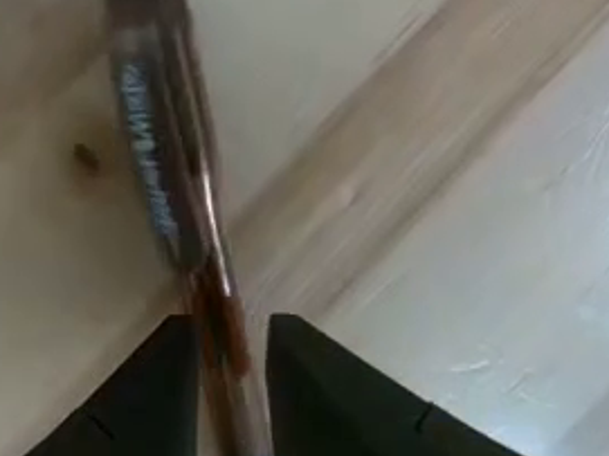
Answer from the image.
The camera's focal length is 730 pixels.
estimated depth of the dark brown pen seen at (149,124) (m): 0.091
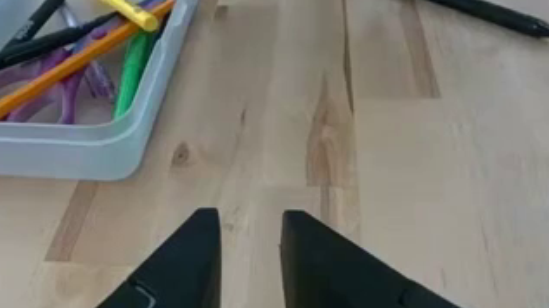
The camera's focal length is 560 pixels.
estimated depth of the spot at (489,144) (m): 0.271
